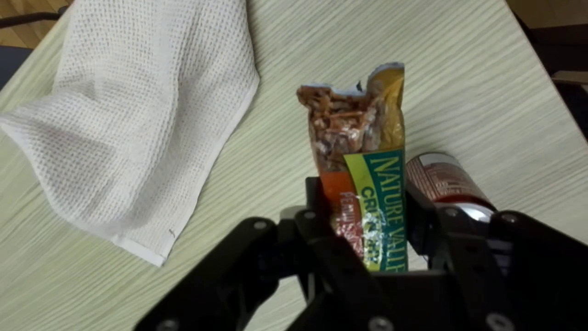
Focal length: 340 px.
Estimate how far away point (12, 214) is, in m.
0.417
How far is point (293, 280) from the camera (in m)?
0.376
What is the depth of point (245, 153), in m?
0.334
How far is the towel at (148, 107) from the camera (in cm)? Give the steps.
Real size: about 17.1 cm
Edges: (60, 60), (222, 146)
Apparent size = sqrt((222 - 60)^2 + (146 - 60)^2) = 183 px
Distance = focal length * real size / apparent size = 340 * 17.1 / 183 = 31.8 cm
